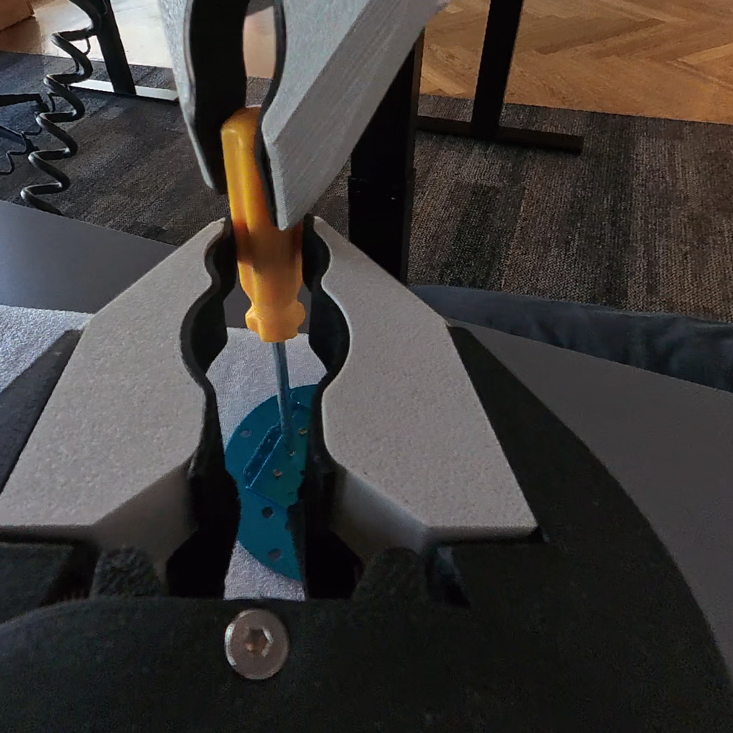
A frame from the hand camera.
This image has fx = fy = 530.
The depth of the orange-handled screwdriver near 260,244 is 124mm.
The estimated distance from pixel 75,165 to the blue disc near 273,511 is 1842mm.
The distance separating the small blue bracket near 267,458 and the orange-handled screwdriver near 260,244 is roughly 117mm.
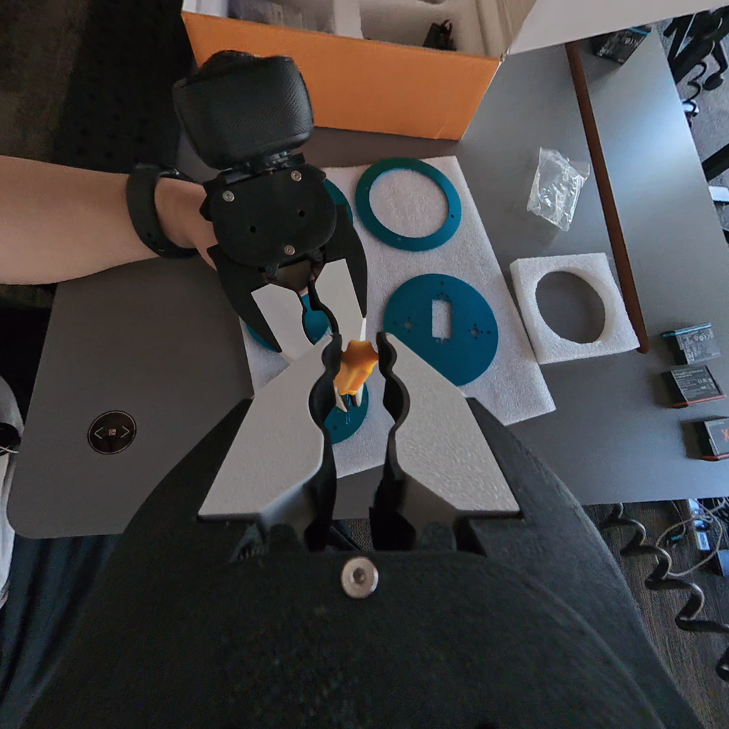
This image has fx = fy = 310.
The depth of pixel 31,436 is 240mm.
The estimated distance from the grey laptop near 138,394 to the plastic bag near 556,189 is 491mm.
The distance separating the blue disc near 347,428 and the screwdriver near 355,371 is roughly 139mm.
